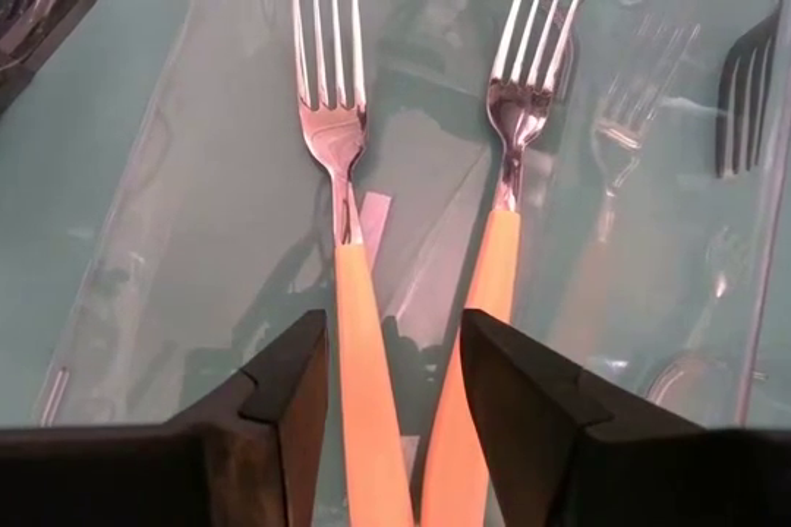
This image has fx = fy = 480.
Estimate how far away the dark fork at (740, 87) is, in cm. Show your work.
Real size ≈ 2.0 cm
Opposite edges: (719, 84), (769, 91)
Size in the image = √((769 − 719)² + (91 − 84)²) = 50 px
Depth = focal length × real size ÷ size in the image = 480 × 2.0 ÷ 50 = 19.2 cm
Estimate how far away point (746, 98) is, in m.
0.19
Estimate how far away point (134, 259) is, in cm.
16.7
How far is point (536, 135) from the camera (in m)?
0.18
